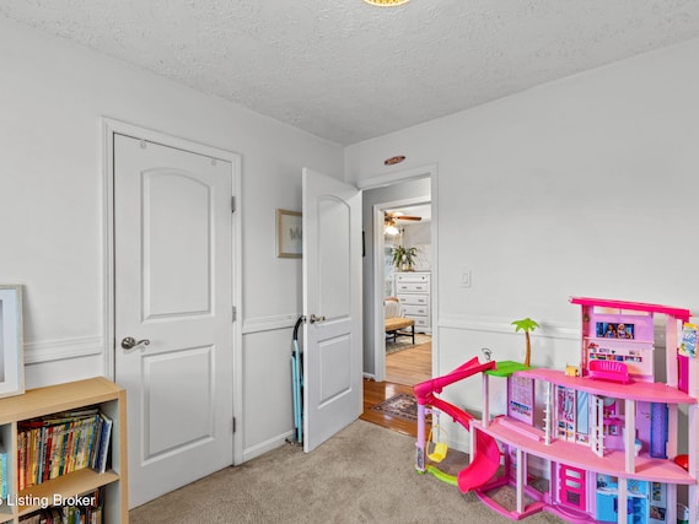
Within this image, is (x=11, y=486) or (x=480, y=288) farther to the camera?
(x=480, y=288)

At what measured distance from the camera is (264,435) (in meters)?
2.68

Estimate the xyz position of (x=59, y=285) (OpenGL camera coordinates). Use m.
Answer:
(-1.42, -0.11, -1.79)

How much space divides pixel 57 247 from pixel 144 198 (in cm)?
49

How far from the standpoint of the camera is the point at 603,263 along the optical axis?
6.91 feet

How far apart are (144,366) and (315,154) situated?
81.3 inches

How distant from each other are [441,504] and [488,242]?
5.41 feet

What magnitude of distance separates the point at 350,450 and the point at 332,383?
1.68ft

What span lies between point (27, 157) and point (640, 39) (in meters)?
3.05

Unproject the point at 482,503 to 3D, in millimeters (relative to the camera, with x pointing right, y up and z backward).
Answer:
(750, -1366, -2057)

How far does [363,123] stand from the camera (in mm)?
2898

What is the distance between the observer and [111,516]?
65.9 inches

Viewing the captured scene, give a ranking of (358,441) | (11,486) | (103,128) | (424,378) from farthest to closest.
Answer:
(424,378)
(358,441)
(103,128)
(11,486)

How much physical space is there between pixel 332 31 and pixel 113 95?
1234 mm

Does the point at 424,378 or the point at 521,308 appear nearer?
the point at 521,308

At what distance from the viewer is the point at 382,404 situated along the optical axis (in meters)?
3.61

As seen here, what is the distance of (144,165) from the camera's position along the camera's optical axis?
2.08m

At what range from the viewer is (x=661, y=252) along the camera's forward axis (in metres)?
1.94

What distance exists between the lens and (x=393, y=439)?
285 centimetres

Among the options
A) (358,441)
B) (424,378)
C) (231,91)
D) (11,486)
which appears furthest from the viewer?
(424,378)

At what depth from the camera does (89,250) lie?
1.89 metres

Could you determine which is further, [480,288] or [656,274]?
[480,288]

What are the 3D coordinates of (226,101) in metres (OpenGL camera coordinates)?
(-0.84, 1.10, -2.49)
